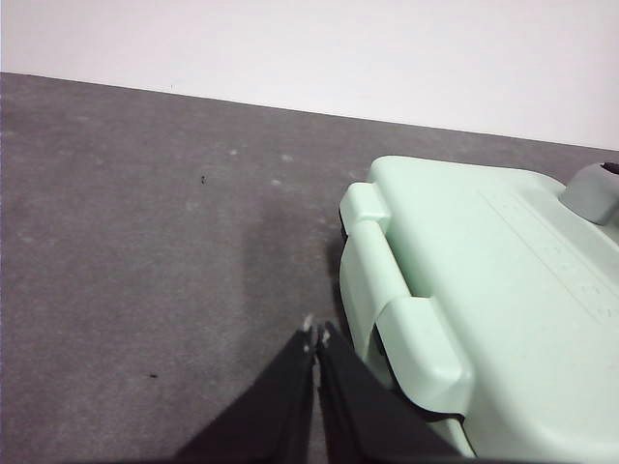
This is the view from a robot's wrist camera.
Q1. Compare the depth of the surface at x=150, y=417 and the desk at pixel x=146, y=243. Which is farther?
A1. desk at pixel x=146, y=243

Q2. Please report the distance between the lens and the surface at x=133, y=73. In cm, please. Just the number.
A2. 64

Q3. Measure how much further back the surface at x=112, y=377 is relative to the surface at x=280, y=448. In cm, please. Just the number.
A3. 16

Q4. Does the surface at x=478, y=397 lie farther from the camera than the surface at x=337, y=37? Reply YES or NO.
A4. NO.

